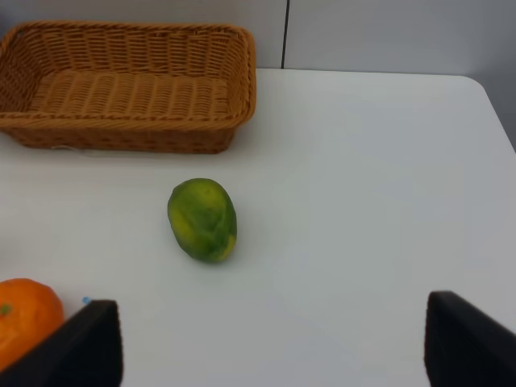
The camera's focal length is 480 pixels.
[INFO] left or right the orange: left
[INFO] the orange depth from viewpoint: 35.8cm
